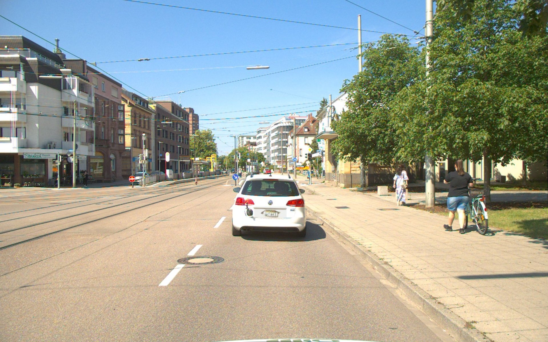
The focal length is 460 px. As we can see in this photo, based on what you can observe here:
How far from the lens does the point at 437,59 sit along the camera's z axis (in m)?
17.9

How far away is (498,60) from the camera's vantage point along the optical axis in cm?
1632

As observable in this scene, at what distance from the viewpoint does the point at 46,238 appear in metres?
11.4

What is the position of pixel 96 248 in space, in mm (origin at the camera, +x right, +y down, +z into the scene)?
(-3762, 1581, 9506)

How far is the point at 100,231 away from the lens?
12652 millimetres

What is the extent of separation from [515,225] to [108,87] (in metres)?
65.3

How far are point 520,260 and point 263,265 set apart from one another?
3.94m

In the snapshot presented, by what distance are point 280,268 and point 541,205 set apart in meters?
13.6

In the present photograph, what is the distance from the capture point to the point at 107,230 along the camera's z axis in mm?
12643

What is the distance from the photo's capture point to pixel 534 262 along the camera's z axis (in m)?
6.74

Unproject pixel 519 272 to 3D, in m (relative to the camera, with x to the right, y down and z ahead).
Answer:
(3.22, 1.34, 6.16)

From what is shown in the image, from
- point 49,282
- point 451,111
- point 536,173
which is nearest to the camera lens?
point 49,282

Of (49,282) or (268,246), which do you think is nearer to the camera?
(49,282)

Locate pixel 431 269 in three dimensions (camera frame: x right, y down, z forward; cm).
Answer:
(219, 138, 661)

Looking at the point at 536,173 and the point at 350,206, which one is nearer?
the point at 350,206

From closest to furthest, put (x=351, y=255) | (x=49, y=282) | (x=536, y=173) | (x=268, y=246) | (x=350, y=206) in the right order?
(x=49, y=282) → (x=351, y=255) → (x=268, y=246) → (x=350, y=206) → (x=536, y=173)

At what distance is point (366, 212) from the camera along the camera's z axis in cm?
1599

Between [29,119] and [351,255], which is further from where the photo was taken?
[29,119]

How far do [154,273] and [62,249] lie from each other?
3618 millimetres

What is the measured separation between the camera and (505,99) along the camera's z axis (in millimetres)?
14790

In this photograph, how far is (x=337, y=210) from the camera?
56.0 feet

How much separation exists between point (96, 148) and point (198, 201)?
38736 mm

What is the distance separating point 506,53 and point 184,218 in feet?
40.3
